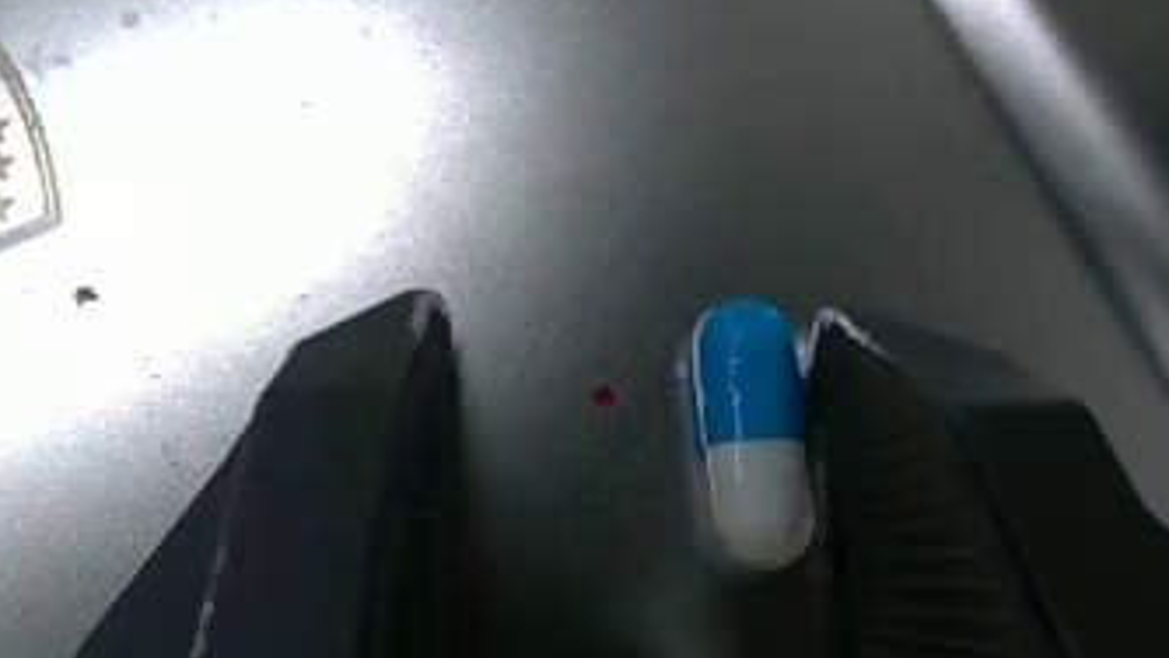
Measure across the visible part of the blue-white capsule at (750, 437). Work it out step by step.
Real span ≈ 2.0 cm
Edges: (739, 298), (762, 567)
Span in the image = sqrt((762 - 739)^2 + (567 - 298)^2) = 270 px
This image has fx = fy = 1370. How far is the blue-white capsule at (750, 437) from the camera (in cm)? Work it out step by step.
Distance from the camera = focal length * real span / span in the image = 1370 * 2.0 / 270 = 10.1 cm
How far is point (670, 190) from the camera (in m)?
0.11
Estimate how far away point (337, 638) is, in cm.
6.5
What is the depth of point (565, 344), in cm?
10.8
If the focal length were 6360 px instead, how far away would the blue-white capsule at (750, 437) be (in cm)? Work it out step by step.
Distance from the camera = focal length * real span / span in the image = 6360 * 2.0 / 270 = 47.1 cm
